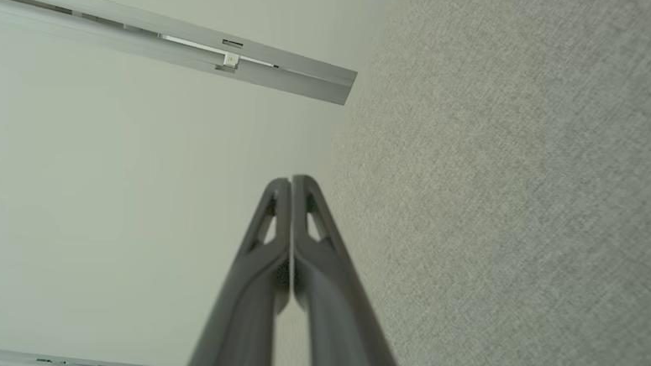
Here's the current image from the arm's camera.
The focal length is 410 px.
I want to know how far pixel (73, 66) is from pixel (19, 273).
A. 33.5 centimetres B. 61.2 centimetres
B. 61.2 centimetres
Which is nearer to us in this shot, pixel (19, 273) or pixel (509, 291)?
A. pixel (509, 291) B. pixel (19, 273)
A. pixel (509, 291)
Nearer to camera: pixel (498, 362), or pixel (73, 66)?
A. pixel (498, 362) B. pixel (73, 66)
A. pixel (498, 362)
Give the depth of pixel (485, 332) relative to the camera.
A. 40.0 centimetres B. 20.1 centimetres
B. 20.1 centimetres
